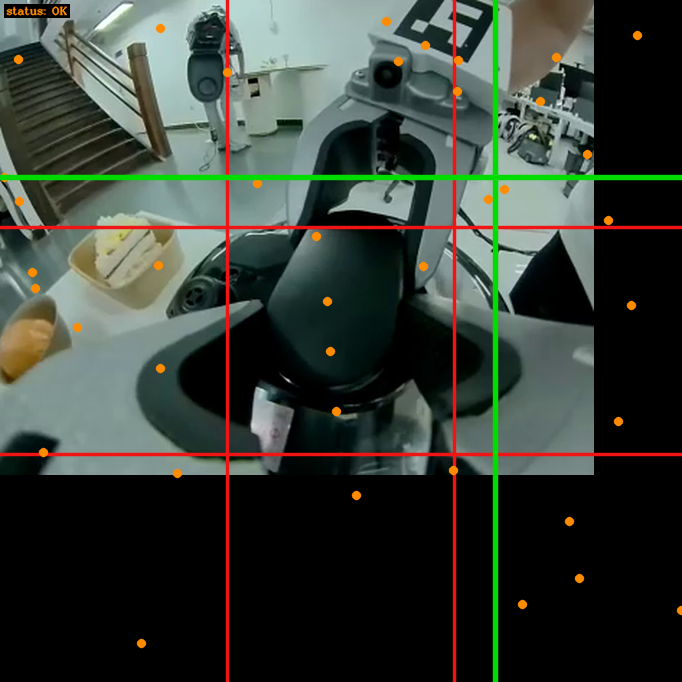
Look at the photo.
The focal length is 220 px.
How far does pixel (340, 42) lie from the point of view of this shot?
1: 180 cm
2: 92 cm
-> 1
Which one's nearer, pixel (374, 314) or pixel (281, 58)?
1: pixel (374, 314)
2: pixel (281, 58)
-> 1
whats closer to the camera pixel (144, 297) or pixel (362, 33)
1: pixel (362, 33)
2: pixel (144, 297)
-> 2
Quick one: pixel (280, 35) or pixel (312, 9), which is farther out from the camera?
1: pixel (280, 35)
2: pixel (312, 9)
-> 1
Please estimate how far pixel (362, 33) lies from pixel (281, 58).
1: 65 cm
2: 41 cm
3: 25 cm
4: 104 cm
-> 4
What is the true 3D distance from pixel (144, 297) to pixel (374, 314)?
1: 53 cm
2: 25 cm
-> 2
